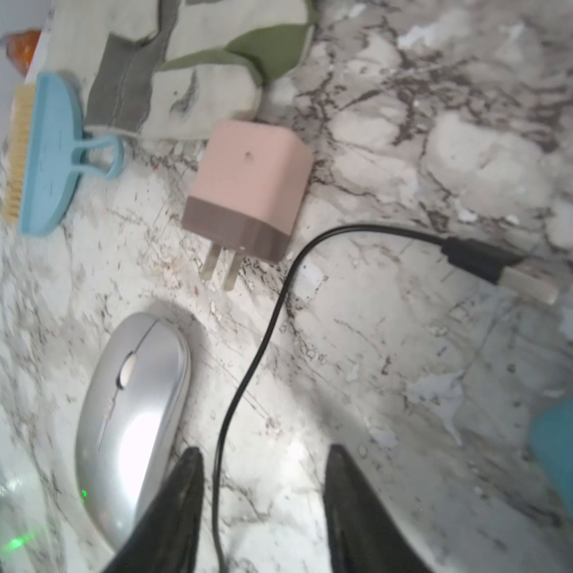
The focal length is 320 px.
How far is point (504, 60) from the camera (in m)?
0.10
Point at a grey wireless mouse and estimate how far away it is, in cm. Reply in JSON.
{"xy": [137, 390], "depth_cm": 14.6}
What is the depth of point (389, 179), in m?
0.12
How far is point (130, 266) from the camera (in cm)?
19.1
